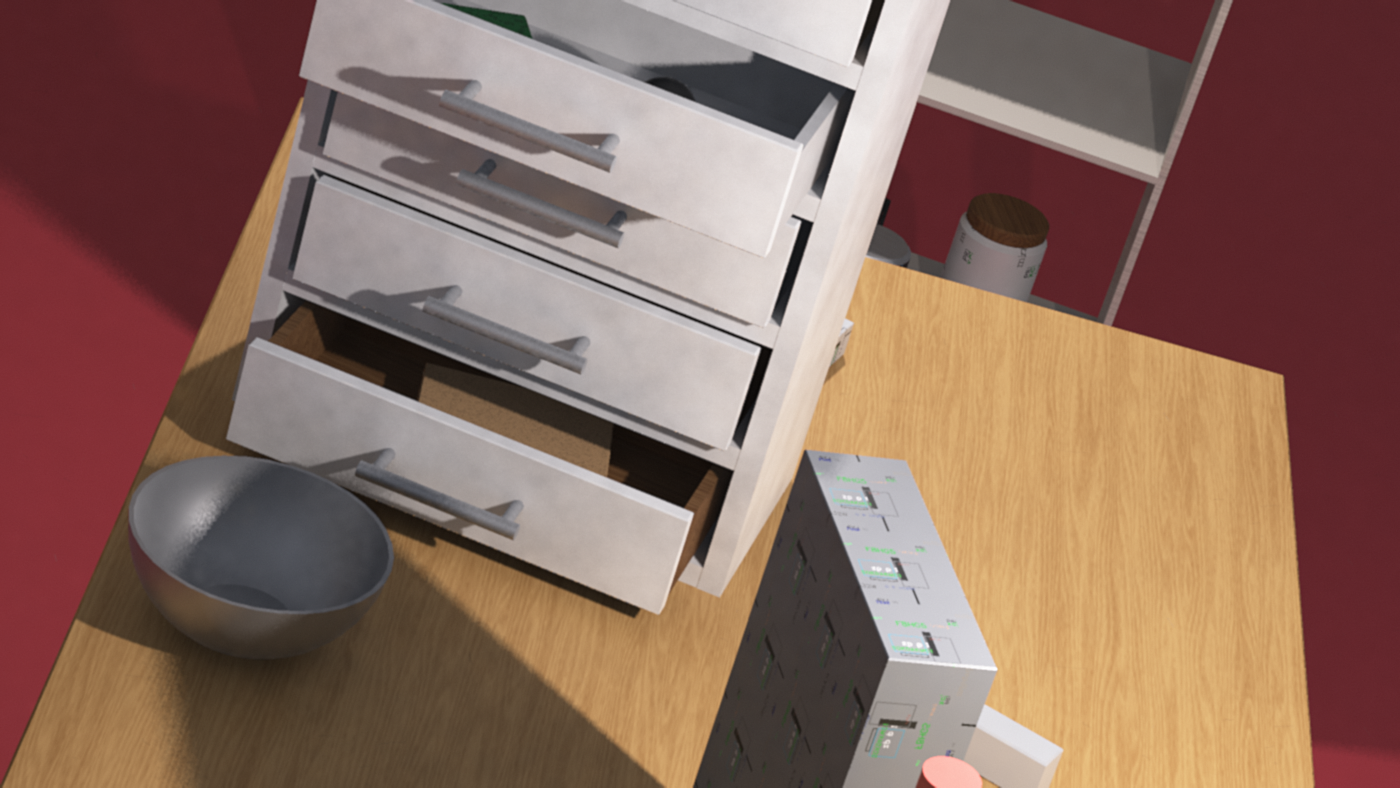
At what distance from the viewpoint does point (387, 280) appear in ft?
8.086

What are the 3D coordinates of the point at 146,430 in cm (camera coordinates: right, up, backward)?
(-53.0, -3.5, -365.2)

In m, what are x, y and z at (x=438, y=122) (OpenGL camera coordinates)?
(-0.158, 0.164, -2.299)

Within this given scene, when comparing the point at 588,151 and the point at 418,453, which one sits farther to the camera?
the point at 418,453

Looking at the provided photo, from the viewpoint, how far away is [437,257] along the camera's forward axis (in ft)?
8.025

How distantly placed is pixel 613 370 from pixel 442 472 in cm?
12.7

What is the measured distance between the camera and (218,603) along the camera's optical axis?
224.4cm

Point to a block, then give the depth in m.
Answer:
(1011, 753), 2.394 m

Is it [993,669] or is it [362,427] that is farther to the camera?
[362,427]

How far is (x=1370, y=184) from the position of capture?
4867 mm

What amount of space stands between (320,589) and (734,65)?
0.422 metres

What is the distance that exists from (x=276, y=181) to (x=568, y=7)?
45.3 cm

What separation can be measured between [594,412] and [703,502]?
9.4 centimetres

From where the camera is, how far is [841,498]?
2066mm

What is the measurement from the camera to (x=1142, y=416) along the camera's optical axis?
2.866 m

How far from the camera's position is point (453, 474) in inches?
96.03

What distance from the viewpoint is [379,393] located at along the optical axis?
2.433 m

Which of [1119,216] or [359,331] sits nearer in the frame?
[359,331]
